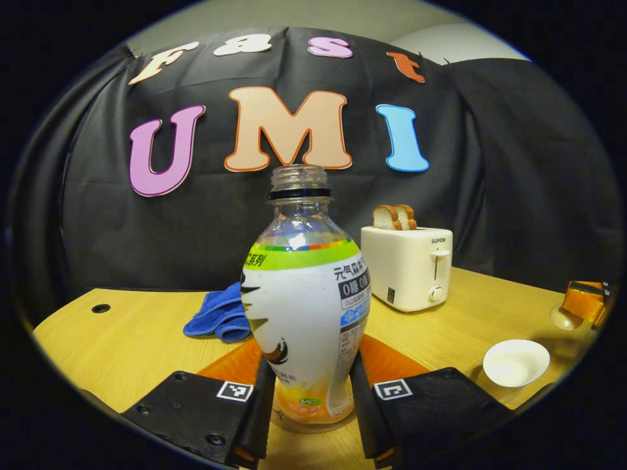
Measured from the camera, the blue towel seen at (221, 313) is twenty-eight centimetres away.
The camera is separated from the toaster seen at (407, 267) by thirty-five centimetres.
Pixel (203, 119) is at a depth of forty-nine centimetres.
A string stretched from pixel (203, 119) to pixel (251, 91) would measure eighteen centimetres.
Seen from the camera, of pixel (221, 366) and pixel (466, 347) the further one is pixel (466, 347).
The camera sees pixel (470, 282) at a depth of forty-six centimetres.
